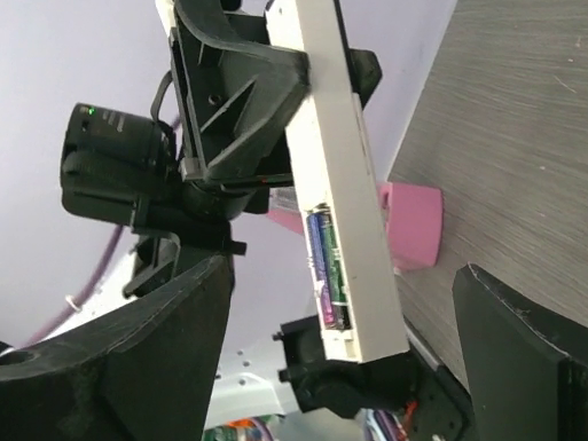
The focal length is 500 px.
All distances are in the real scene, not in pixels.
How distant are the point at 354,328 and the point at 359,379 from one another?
320 millimetres

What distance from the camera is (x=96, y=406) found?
7.5cm

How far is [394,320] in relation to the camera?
0.174 m

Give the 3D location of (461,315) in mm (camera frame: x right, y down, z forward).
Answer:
(46, 26, 133)

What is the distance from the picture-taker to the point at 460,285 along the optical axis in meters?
0.136

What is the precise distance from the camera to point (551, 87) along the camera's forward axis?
437 millimetres

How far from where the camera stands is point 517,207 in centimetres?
44.4

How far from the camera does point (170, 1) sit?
0.290 metres

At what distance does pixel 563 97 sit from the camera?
420 mm

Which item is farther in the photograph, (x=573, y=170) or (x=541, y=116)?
(x=541, y=116)

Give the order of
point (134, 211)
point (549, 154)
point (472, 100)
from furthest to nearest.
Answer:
1. point (472, 100)
2. point (549, 154)
3. point (134, 211)

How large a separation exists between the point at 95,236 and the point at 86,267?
50mm

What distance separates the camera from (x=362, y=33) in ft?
2.252

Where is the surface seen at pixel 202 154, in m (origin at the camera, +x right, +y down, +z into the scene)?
(-0.042, -0.031, 0.235)

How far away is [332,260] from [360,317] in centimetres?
2.3

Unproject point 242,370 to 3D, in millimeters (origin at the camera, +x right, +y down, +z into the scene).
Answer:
(-46, 139, 469)

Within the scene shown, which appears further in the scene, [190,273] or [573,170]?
[573,170]

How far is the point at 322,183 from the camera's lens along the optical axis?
182 mm

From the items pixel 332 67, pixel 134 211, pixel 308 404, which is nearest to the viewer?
pixel 332 67

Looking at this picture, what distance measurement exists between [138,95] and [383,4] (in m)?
0.354

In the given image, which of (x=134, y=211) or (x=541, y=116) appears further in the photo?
(x=541, y=116)

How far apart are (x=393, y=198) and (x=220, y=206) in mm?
257

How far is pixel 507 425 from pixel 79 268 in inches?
28.28
